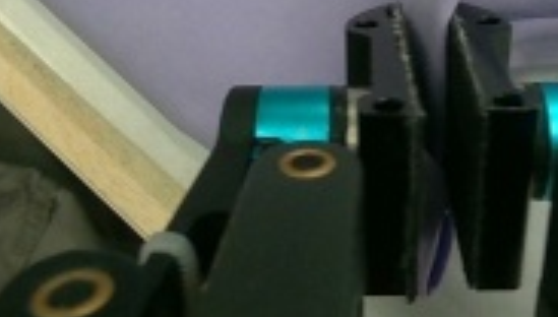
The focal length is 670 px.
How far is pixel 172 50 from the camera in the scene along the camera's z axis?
115 mm

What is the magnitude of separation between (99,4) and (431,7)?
0.063m

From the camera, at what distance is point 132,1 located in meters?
0.121

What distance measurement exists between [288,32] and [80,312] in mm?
67

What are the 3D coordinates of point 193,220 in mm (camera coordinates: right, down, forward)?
(-8, 6, 67)

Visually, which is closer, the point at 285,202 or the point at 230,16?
the point at 285,202

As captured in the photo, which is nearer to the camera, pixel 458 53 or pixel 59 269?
pixel 59 269

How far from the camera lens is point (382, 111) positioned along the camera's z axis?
2.87 inches

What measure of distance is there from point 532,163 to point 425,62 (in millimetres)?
27

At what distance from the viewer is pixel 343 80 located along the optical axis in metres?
0.104

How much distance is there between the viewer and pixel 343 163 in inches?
2.60

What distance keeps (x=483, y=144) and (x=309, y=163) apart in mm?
20

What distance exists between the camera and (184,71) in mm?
113

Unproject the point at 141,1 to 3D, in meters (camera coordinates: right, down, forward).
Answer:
(-0.024, -0.028, 0.120)

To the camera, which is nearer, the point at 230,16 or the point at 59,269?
the point at 59,269

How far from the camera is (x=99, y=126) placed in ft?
0.467

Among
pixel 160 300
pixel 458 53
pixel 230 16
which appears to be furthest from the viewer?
pixel 230 16

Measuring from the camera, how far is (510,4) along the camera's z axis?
0.099m

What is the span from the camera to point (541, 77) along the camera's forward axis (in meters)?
0.101

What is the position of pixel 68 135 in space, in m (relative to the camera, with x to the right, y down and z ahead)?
(-0.043, -0.005, 0.146)

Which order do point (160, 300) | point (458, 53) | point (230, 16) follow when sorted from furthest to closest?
1. point (230, 16)
2. point (458, 53)
3. point (160, 300)
